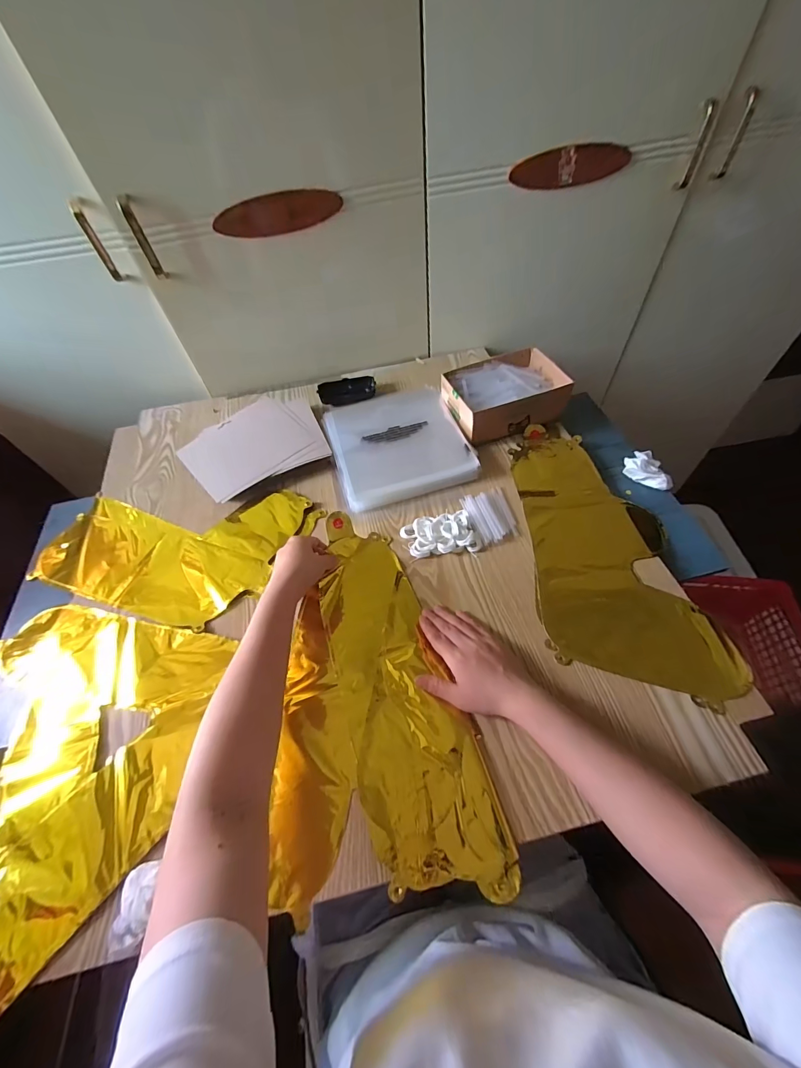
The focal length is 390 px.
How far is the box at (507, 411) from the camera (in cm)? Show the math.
Edge pixels: (451, 414), (567, 375)
Actual size ≈ 21.1 cm
Size in pixels = √((567 - 451)² + (414 - 375)²) = 122 px
Depth = focal length × actual size / size in pixels = 390 × 21.1 / 122 = 67.5 cm
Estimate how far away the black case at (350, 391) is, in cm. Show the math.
Edge pixels: (318, 396), (376, 384)
Actual size ≈ 11.4 cm
Size in pixels = √((376 - 318)² + (396 - 384)²) = 59 px
Depth = focal length × actual size / size in pixels = 390 × 11.4 / 59 = 75.4 cm
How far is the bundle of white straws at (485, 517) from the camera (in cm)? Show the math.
Edge pixels: (479, 493), (501, 541)
Actual size ≈ 7.7 cm
Size in pixels = √((501 - 479)² + (541 - 493)²) = 53 px
Depth = focal length × actual size / size in pixels = 390 × 7.7 / 53 = 56.7 cm
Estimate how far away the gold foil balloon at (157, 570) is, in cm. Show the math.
Edge pixels: (52, 540), (311, 531)
Actual size ≈ 39.3 cm
Size in pixels = √((311 - 52)² + (540 - 531)²) = 259 px
Depth = focal length × actual size / size in pixels = 390 × 39.3 / 259 = 59.2 cm
